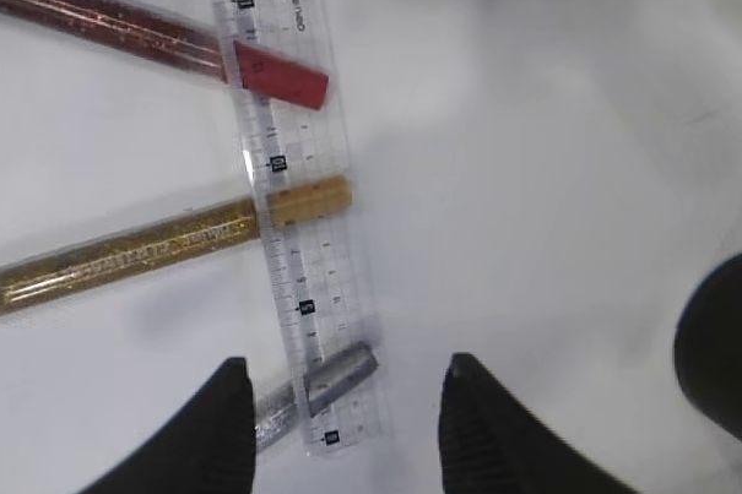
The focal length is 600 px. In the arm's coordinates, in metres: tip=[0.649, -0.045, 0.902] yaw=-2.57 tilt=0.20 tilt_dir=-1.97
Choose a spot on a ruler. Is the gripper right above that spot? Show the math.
Ruler: at (293, 146)
Spot straight below the gripper: (294, 229)
Offset right in the picture ≈ 0.001 m
Offset up in the picture ≈ 0.029 m
Picture right, in the arm's axes = (cos(yaw), sin(yaw)) = (cos(-2.57), sin(-2.57)) = (-0.841, -0.541)
Picture up, in the arm's axes = (-sin(yaw), cos(yaw)) = (0.541, -0.841)
Move = offset right * picture right + offset up * picture up = 0.001 * (-0.841, -0.541) + 0.029 * (0.541, -0.841) = (0.015, -0.025) m
Goal = tip + move = (0.649, -0.045) + (0.015, -0.025) = (0.664, -0.070) m
Distance to move = sqrt(0.015^2 + (-0.025)^2) = 0.029 m
Lined up (within 0.02 m)? 0.029 >= 0.02, so no
